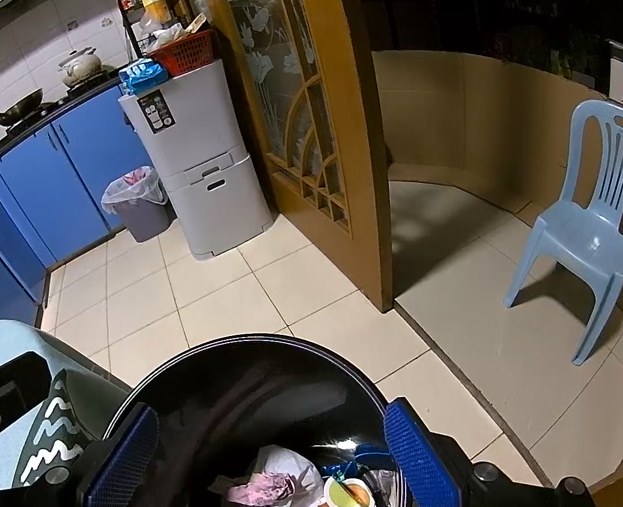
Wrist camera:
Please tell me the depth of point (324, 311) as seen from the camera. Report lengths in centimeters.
100.1 cm, roughly.
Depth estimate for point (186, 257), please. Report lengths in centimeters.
About 135.9 cm from the camera.
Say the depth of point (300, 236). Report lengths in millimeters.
I'd estimate 1306 mm.
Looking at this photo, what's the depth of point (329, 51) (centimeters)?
59.1 cm from the camera.
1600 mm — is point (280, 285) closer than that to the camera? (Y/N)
Y
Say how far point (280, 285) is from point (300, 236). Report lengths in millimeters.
Roughly 258 mm in a straight line.
